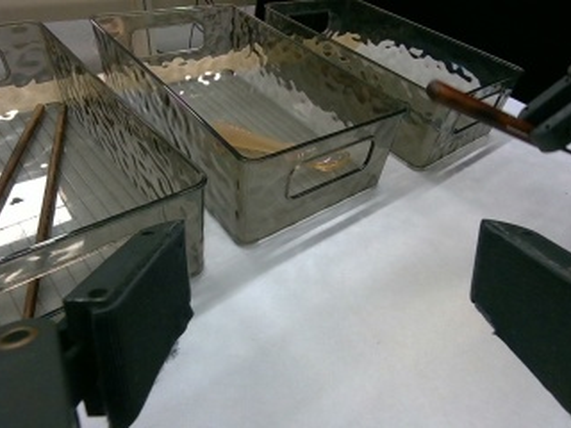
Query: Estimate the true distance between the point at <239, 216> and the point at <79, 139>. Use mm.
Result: Somewhere around 182 mm.
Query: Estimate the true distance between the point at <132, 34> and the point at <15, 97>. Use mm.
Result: Somewhere around 122 mm.
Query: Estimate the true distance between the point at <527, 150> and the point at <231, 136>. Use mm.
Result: Somewhere around 333 mm.
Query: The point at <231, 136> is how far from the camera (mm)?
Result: The point at <231, 136> sits about 361 mm away.
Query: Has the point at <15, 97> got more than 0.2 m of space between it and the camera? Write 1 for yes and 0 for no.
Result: 1
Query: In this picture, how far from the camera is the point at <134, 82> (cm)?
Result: Somewhere near 32.4 cm.
